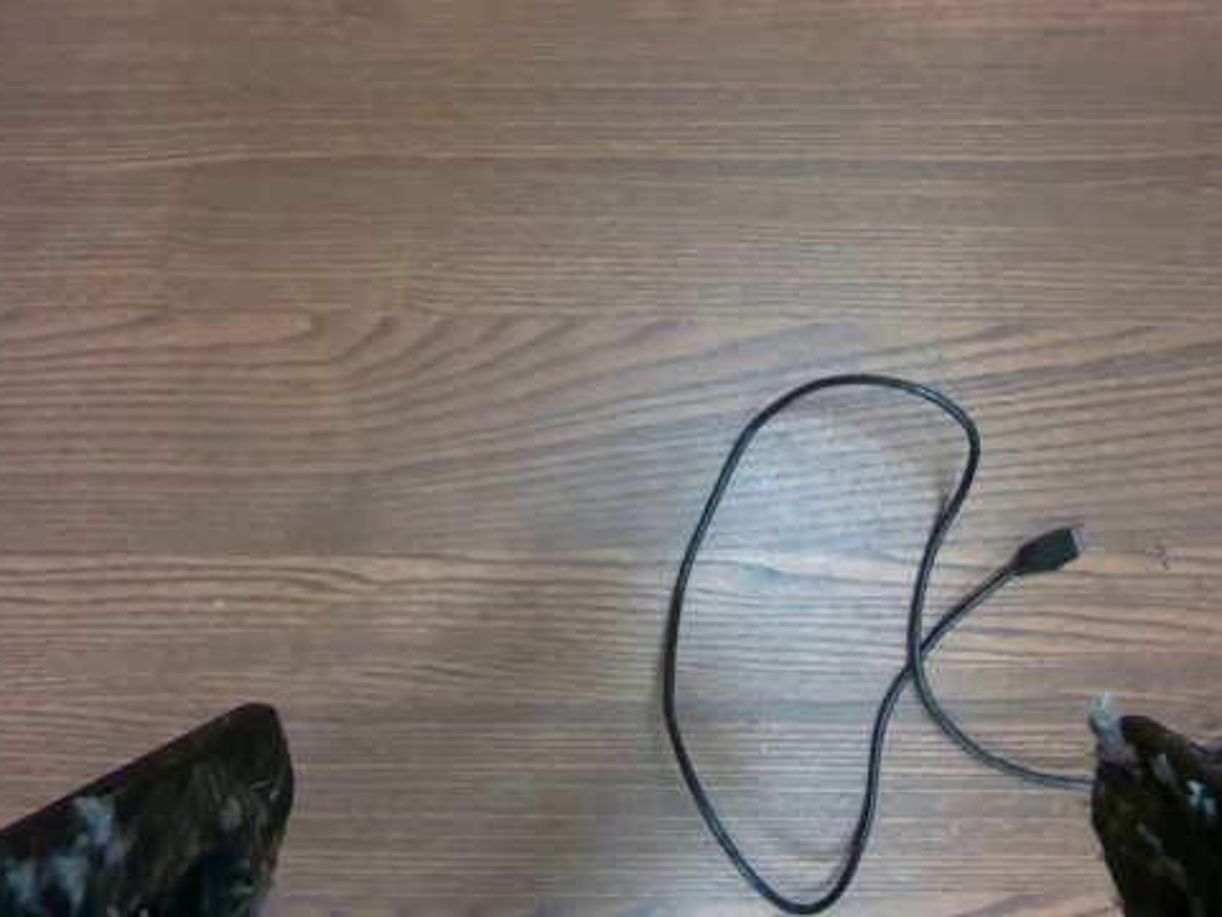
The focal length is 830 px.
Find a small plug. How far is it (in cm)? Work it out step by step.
Position in the image: (1050, 548)
Edges: (1013, 570), (1088, 532)
Size in the image = √((1088 − 1013)² + (570 − 532)²) = 84 px
Actual size ≈ 4.5 cm
Depth = focal length × actual size ÷ size in the image = 830 × 4.5 ÷ 84 = 44.5 cm
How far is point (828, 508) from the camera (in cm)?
41.8
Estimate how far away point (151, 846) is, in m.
0.072
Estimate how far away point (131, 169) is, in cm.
43.2
